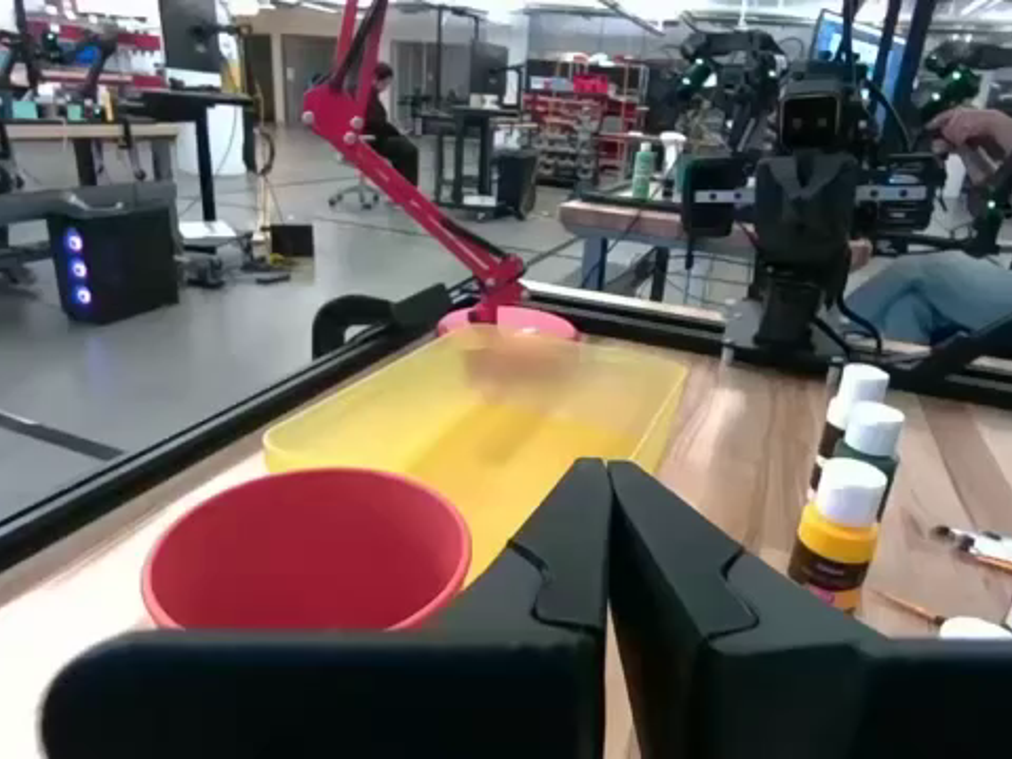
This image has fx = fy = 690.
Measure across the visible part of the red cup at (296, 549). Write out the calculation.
Real size: about 8.8 cm
Edges: (154, 549), (469, 549)
Apparent size = 469 - 154 = 315 px
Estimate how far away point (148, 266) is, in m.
3.195
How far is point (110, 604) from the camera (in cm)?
32.8
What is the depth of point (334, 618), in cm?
23.8
